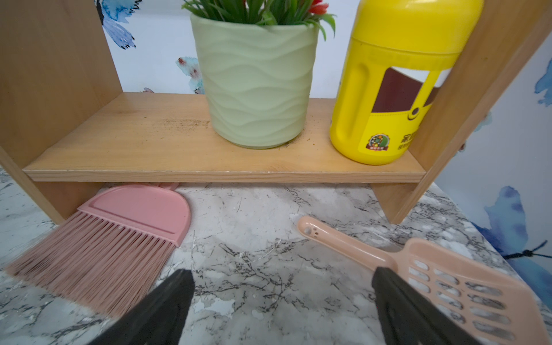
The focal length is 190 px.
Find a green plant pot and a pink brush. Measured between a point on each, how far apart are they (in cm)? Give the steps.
Green plant pot: pixel (256, 61), depth ~ 13.4 cm
Pink brush: pixel (98, 261), depth ~ 16.7 cm
Offset in the image plane ~ 20.1 cm
Depth offset = 16.7 - 13.4 = 3.3 cm
Straight-line distance = sqrt(offset in the image plane**2 + depth offset**2) = sqrt(20.1**2 + 3.3**2) = 20.4 cm
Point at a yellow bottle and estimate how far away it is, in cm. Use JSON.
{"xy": [409, 36], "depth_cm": 11.7}
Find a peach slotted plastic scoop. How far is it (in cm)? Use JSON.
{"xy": [489, 303], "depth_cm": 16.3}
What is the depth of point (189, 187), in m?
0.248
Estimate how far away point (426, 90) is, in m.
0.133
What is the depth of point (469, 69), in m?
0.140
